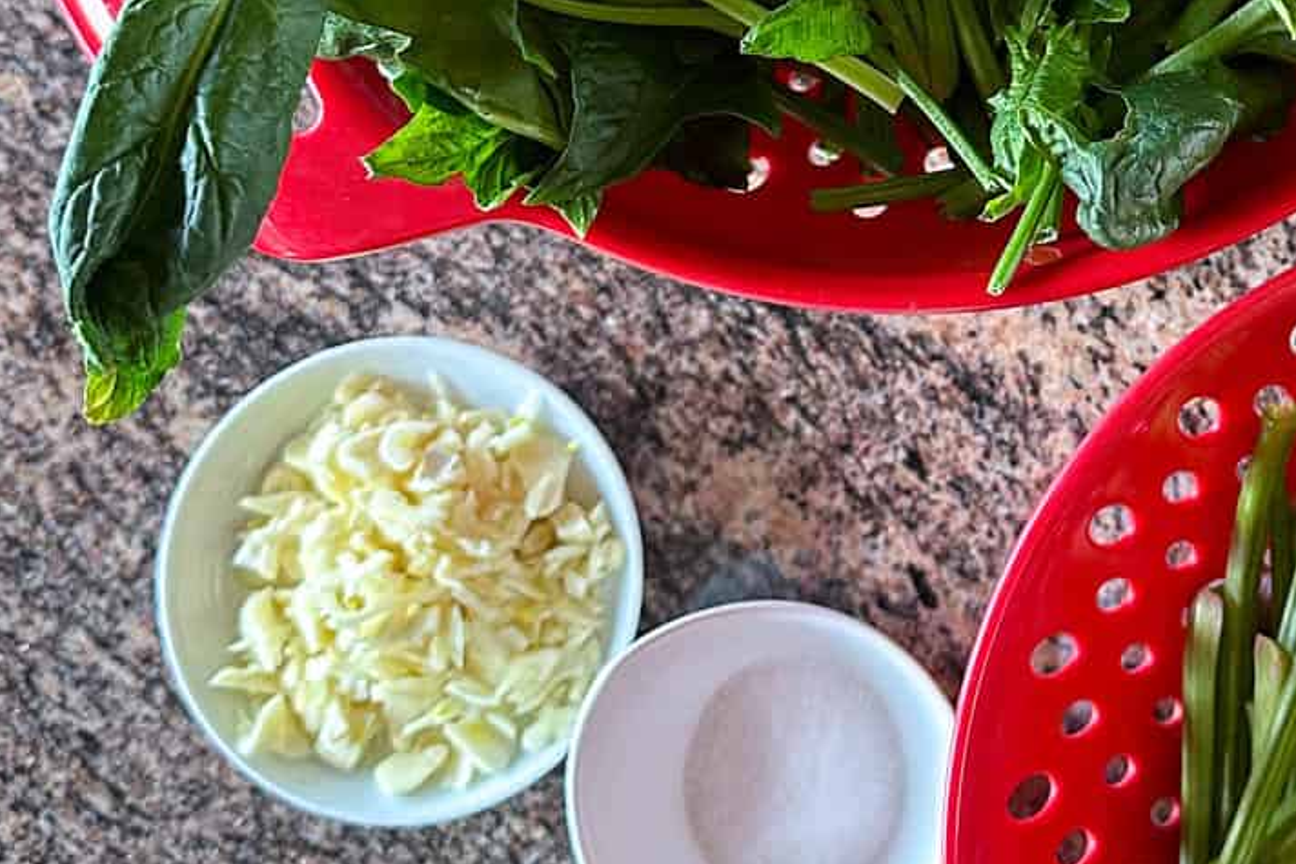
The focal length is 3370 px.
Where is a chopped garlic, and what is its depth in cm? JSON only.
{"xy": [419, 590], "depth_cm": 57.4}
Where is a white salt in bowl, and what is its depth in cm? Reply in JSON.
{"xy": [769, 812], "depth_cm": 59.1}
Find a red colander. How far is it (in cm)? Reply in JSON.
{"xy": [799, 153], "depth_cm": 52.9}
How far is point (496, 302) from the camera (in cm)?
60.1
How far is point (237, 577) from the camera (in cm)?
59.3
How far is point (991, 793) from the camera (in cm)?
52.7
